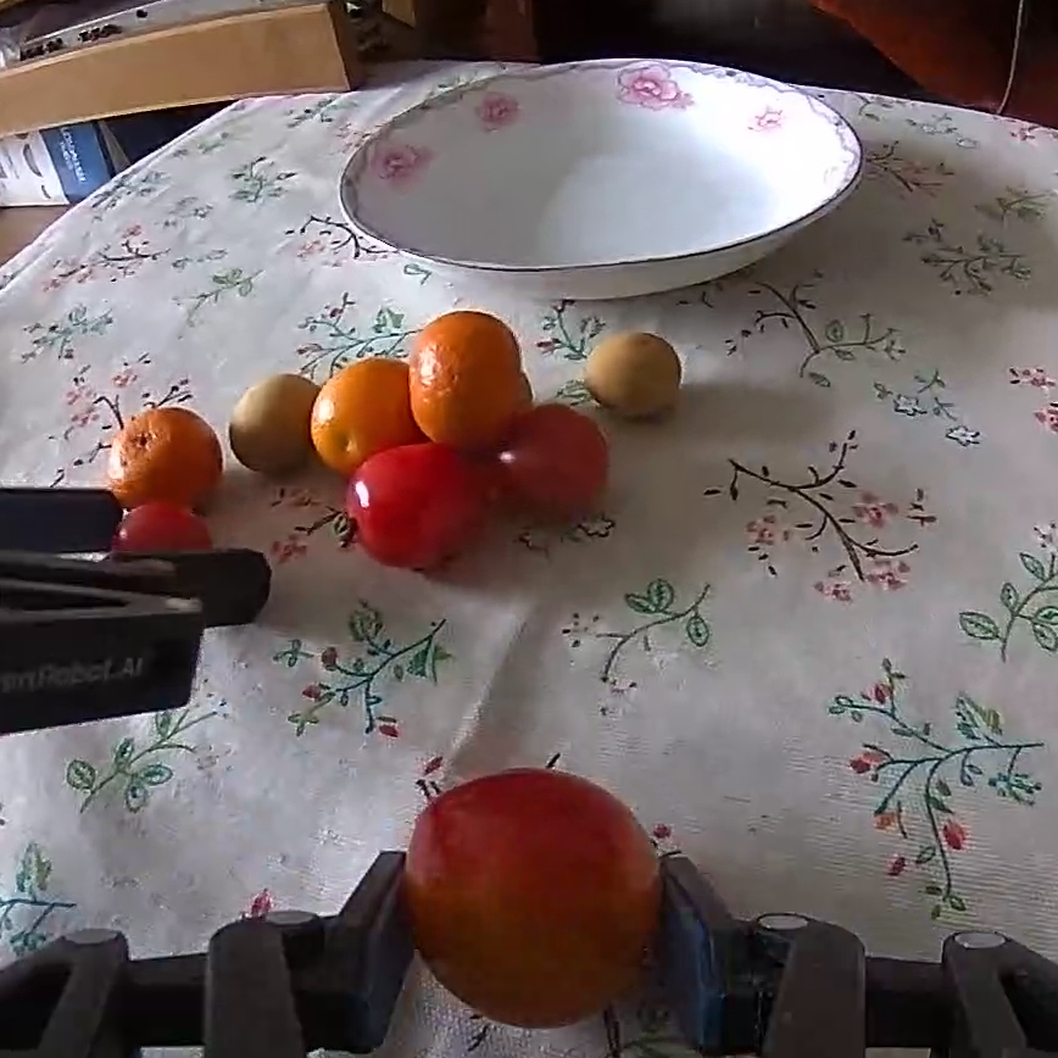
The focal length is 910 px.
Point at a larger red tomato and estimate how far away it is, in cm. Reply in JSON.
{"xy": [532, 873], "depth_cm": 11.8}
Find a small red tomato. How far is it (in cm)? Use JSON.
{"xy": [416, 504], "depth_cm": 21.1}
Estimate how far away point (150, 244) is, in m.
0.346
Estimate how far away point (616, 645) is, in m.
0.207
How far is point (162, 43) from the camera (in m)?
0.430
